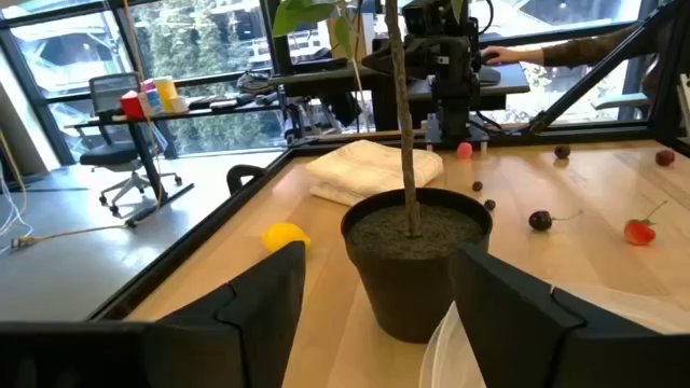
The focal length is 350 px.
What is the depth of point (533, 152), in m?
0.643
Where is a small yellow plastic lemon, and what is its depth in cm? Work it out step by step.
Pixel: (284, 233)
Opposite edges: (262, 239), (305, 234)
Apparent size = sqrt((305 - 262)^2 + (239 - 234)^2) = 43 px
Physical size: about 5.2 cm
Depth = focal length * physical size / apparent size = 350 * 5.2 / 43 = 42.3 cm
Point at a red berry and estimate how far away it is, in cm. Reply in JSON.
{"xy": [664, 155], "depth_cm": 53.7}
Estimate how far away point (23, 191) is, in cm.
319.2
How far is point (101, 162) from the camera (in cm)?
235.8
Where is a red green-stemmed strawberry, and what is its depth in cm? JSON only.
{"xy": [640, 235], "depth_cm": 36.6}
